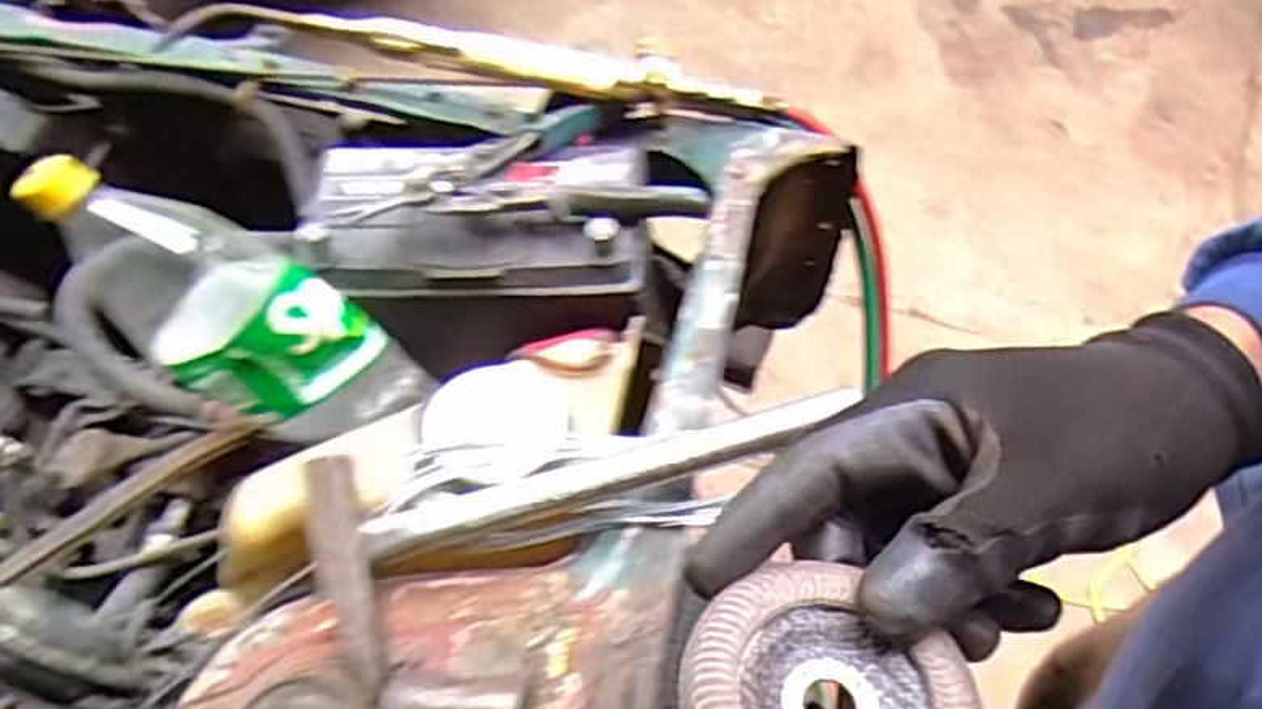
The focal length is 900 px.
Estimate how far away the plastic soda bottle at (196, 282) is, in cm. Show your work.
Endpoints: (9, 197), (410, 357)
True size ≈ 27.3 cm
Apparent size = √((410 − 9)² + (357 − 197)²) = 432 px
Distance = focal length × true size / apparent size = 900 × 27.3 / 432 = 56.9 cm
